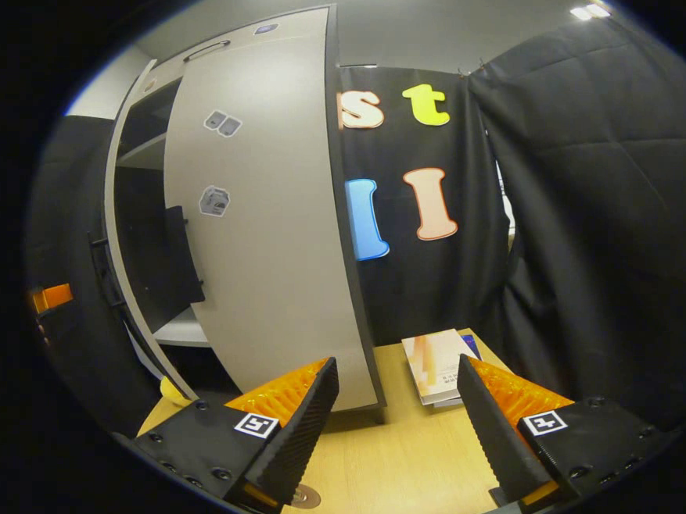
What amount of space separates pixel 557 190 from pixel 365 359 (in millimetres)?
756

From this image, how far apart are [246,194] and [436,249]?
762mm

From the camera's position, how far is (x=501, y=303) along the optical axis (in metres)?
0.920

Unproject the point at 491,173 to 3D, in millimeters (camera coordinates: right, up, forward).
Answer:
(597, 404, 837)

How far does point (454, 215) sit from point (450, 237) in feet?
0.333

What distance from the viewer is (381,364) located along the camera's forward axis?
76.6cm

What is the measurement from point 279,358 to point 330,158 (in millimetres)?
370

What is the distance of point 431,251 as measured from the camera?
2.933ft

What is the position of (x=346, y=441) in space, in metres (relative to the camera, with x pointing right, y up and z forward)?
(-0.026, -0.537, 0.475)

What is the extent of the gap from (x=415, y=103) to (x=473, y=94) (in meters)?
0.305

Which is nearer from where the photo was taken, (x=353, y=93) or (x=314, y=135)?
(x=314, y=135)

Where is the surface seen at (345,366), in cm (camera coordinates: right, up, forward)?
(-0.4, -21.7, 39.8)

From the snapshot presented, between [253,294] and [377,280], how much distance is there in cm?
58.2

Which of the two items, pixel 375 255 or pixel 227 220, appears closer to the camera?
pixel 227 220

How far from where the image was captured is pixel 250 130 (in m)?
0.294

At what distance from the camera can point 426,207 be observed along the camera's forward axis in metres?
0.871

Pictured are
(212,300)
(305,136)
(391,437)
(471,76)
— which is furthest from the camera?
(471,76)

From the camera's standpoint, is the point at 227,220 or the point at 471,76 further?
the point at 471,76

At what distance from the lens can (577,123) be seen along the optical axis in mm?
344

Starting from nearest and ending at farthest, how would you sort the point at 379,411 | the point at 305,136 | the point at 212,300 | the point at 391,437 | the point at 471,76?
the point at 305,136 < the point at 212,300 < the point at 391,437 < the point at 379,411 < the point at 471,76

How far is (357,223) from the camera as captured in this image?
0.772 m

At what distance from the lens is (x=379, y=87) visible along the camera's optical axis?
0.802 metres

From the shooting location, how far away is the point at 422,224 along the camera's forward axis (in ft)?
2.879
